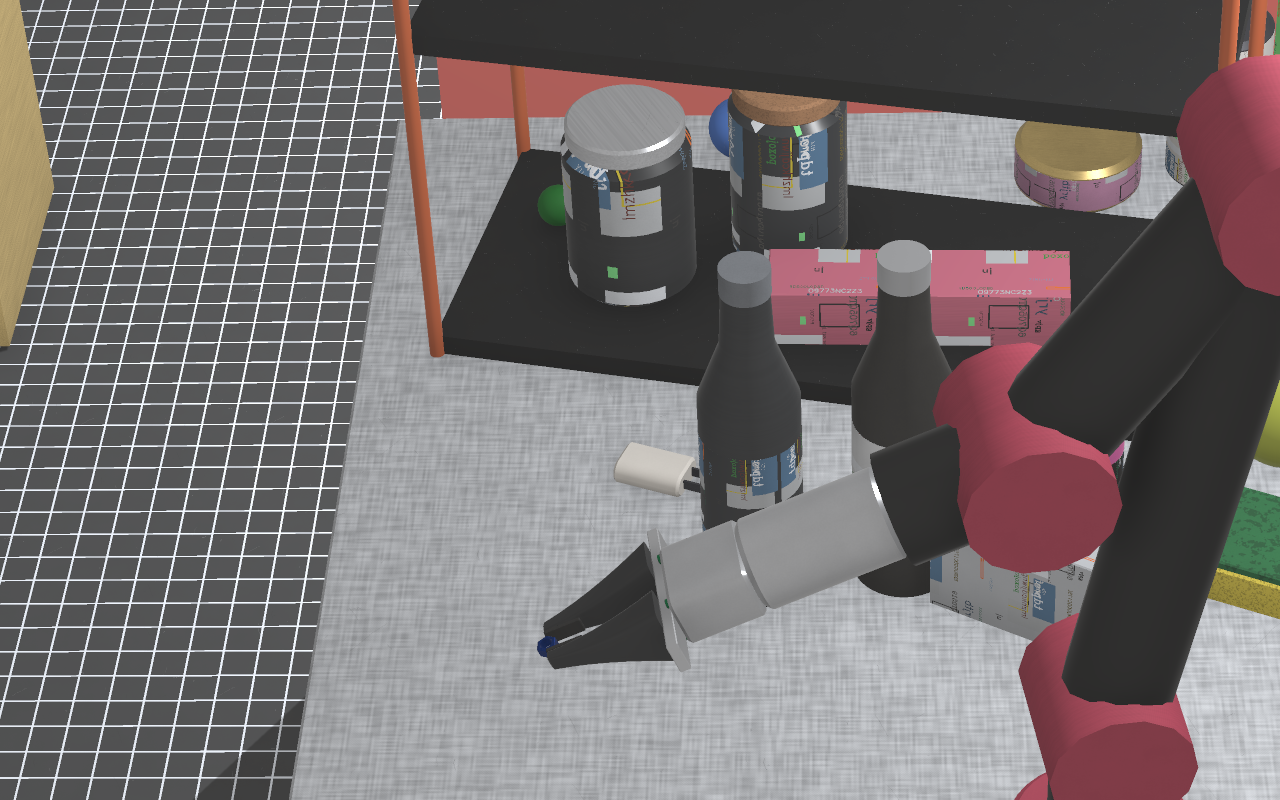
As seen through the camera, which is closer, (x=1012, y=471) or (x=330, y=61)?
(x=1012, y=471)

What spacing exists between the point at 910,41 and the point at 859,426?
241 mm

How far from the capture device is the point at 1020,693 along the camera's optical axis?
2.037 metres

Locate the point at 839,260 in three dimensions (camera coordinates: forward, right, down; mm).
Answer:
(2265, 127, -89)

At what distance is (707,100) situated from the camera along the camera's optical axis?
2.839 m

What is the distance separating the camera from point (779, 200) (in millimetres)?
2279

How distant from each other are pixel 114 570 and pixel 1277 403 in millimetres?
1336

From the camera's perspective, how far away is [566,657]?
1764mm

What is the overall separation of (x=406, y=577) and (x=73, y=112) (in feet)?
5.502

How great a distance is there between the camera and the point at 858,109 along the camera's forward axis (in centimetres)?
283.9

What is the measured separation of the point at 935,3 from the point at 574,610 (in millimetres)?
538

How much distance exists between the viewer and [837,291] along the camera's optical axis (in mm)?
2241

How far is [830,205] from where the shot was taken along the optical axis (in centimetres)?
229.4

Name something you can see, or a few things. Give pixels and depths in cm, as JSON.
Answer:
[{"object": "plug", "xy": [656, 470], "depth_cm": 217.7}, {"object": "can", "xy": [1076, 165], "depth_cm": 236.6}]

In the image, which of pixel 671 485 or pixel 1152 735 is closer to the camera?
pixel 1152 735

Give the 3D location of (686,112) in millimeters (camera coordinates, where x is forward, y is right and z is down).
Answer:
(2848, 37, -230)

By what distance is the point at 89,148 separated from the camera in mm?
3650

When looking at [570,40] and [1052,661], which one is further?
[570,40]
